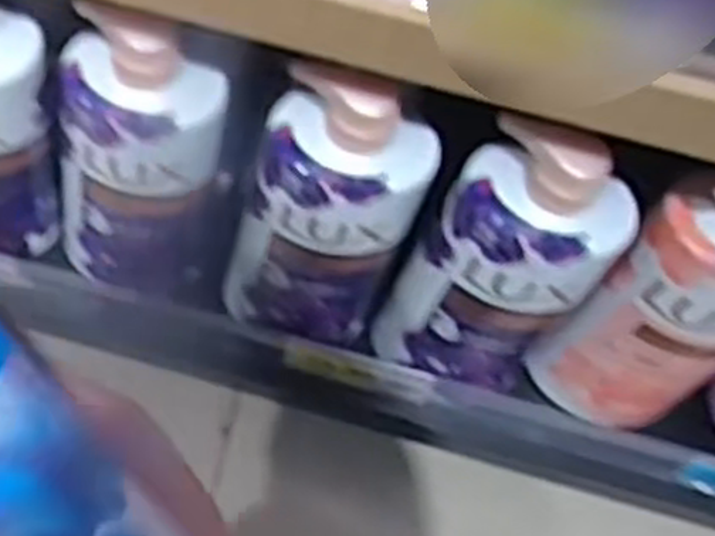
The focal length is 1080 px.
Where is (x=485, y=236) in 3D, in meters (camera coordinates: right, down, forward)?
(0.066, -0.017, 0.589)

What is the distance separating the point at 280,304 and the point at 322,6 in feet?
0.795

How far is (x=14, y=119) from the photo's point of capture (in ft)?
1.952

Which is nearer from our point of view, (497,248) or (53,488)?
(53,488)

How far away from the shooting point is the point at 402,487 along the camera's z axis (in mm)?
798

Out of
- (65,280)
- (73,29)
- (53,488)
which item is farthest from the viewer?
(65,280)

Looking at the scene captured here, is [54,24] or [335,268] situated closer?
[54,24]

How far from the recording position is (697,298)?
0.625 meters

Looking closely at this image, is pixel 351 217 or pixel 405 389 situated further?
pixel 405 389

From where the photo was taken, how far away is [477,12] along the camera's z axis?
469 mm

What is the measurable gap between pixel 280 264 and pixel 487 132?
0.489 ft

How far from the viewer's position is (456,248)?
0.612m

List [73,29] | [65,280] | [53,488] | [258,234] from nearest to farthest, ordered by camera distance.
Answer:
[53,488]
[73,29]
[258,234]
[65,280]

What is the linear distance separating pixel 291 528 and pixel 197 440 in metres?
0.091

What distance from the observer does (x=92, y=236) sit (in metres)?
0.683

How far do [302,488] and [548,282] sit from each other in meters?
0.281

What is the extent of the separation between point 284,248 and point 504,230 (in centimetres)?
13.4

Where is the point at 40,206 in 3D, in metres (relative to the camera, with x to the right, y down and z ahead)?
(-0.212, -0.041, 0.702)

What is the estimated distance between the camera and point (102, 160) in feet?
1.937

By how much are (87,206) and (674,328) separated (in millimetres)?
351

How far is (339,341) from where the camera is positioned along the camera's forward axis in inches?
29.56

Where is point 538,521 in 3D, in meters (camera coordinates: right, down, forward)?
(0.140, 0.200, 0.896)

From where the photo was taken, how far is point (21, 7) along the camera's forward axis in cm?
57.5
